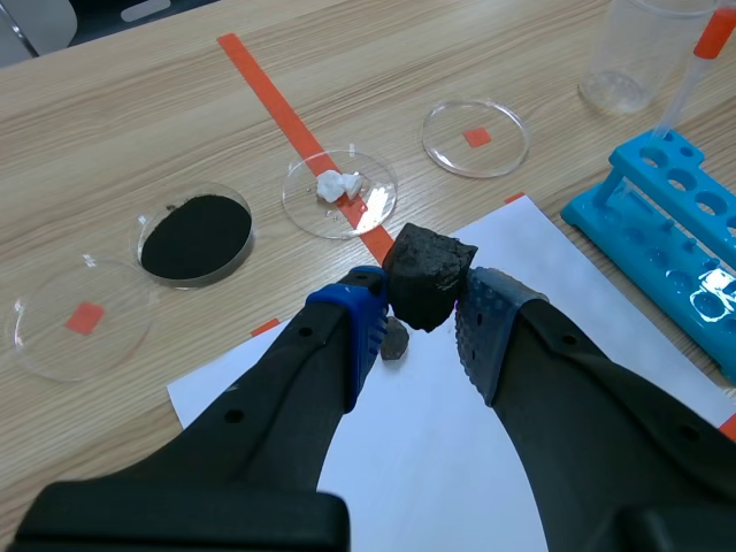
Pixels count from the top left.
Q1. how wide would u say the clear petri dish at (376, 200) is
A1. 0.090 meters.

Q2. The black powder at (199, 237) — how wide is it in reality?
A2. 0.078 meters.

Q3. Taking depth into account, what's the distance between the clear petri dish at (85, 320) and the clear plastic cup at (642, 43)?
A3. 0.461 meters.

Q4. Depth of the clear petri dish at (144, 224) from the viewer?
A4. 0.339 meters.

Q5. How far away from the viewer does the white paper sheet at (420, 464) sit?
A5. 0.259 meters.

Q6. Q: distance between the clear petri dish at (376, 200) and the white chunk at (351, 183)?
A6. 0.024 meters.

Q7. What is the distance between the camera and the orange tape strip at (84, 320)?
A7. 0.300 meters.

